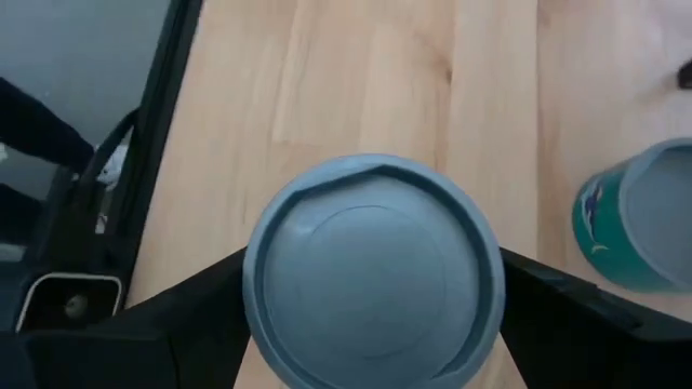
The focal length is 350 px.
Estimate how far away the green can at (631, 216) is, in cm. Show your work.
Real size: about 5.7 cm
Edge pixels: (631, 158), (631, 289)
Size in pixels = 289 - 158 = 131 px
Distance from the camera = focal length * real size / size in pixels = 350 * 5.7 / 131 = 15.2 cm
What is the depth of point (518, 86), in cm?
18.5
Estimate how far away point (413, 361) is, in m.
0.082
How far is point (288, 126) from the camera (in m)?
0.181
